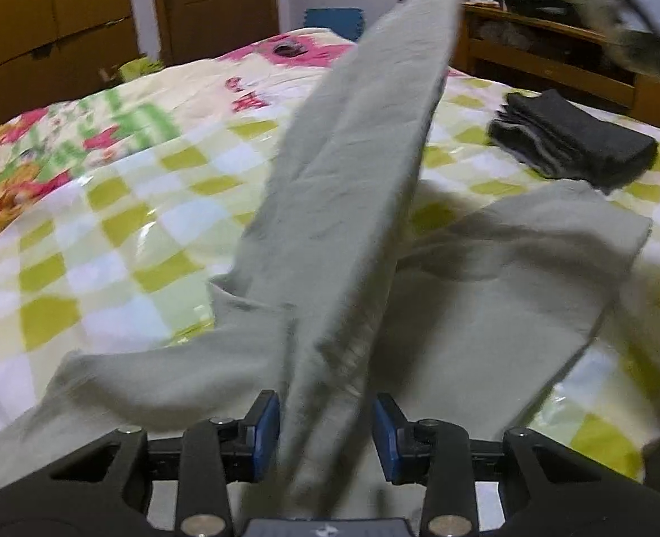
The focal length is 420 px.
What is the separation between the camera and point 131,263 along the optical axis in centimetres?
35.3

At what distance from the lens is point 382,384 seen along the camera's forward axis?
0.237 m

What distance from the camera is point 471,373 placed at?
9.36 inches

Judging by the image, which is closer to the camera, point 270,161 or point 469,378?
point 469,378

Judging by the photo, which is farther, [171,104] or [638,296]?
[171,104]

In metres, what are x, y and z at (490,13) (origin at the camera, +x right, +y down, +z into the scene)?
(0.537, -0.870, 1.159)

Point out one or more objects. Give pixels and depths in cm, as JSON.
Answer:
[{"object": "wooden shelf", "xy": [548, 48], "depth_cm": 108.6}, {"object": "yellow-checked bed cover", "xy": [108, 262], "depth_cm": 35.8}]

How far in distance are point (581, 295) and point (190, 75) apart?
95.0 centimetres

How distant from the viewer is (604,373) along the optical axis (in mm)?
228

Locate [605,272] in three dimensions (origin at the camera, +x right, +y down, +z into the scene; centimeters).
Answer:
(23.0, -0.1, 29.7)

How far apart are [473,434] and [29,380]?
0.292 metres

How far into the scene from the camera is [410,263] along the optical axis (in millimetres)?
319

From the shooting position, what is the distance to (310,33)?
128.9cm

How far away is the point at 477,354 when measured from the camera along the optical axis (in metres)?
0.251

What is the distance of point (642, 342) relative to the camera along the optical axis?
246 mm

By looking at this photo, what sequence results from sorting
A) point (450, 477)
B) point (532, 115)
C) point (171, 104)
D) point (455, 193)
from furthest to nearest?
point (171, 104) > point (532, 115) > point (455, 193) > point (450, 477)

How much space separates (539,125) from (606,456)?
433 mm

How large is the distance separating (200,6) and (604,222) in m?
2.755
